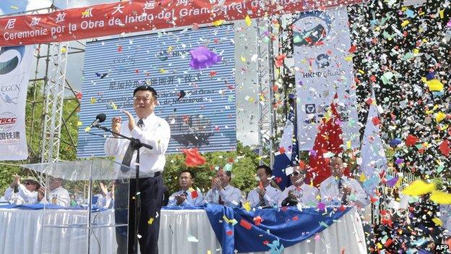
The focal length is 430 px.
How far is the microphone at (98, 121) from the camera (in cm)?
288.2
